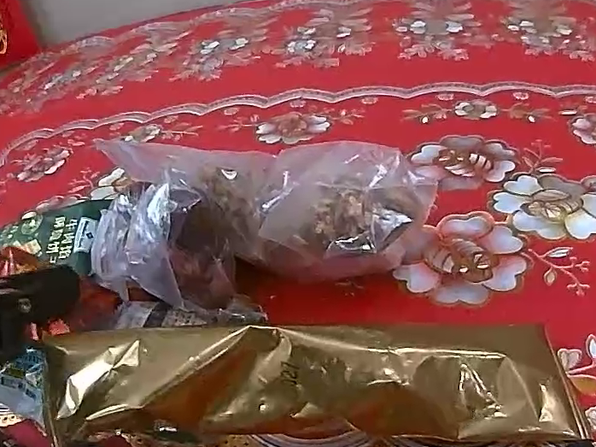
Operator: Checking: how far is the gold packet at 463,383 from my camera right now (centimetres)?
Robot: 15.6 cm
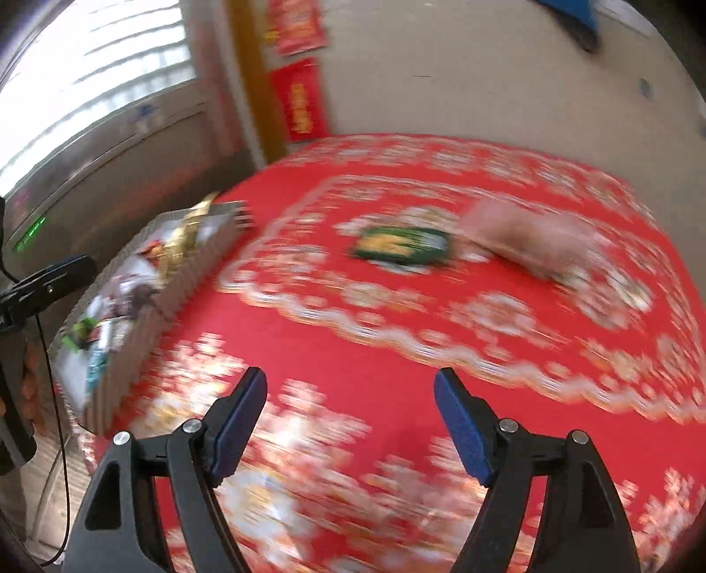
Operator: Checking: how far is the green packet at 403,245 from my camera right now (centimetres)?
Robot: 24.6 cm
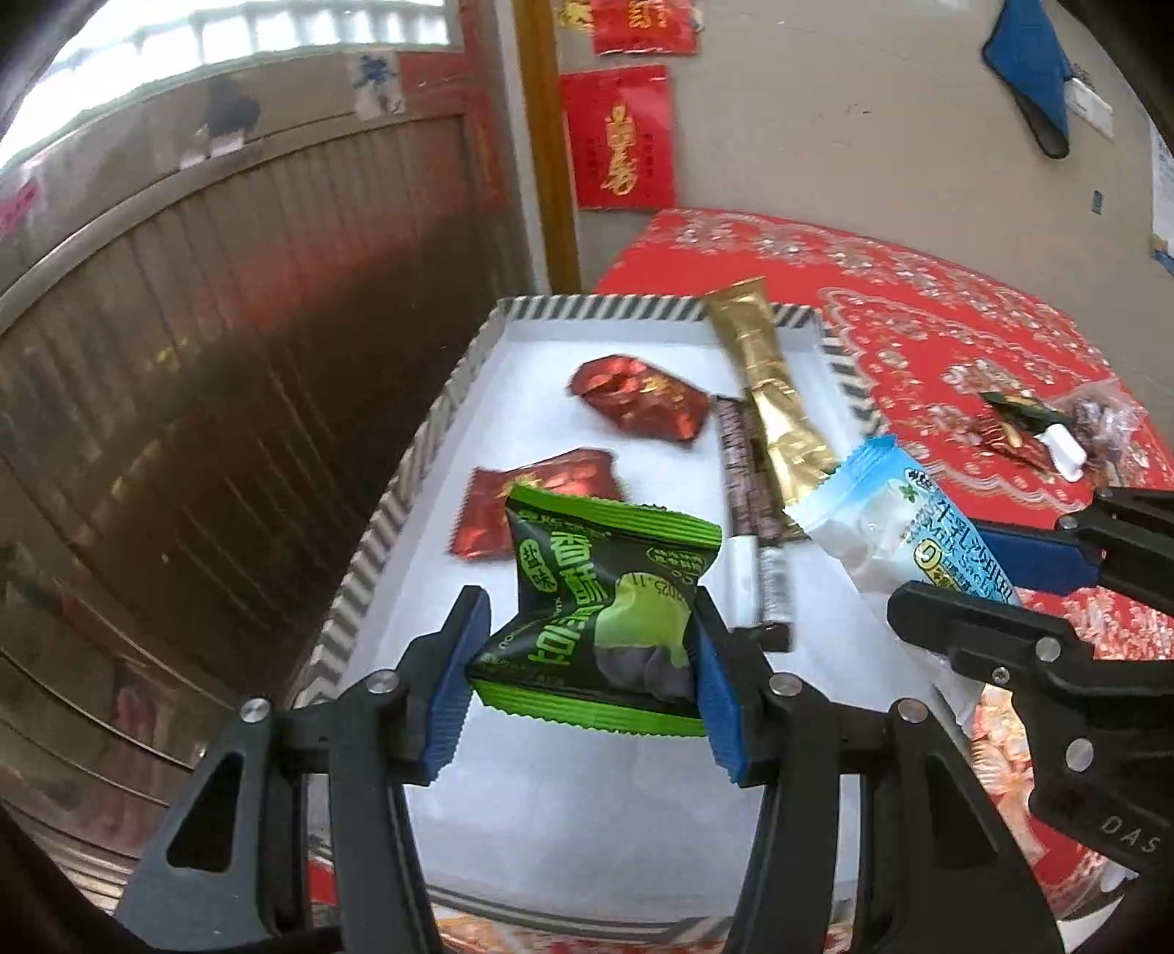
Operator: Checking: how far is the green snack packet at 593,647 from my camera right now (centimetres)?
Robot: 9.2 cm
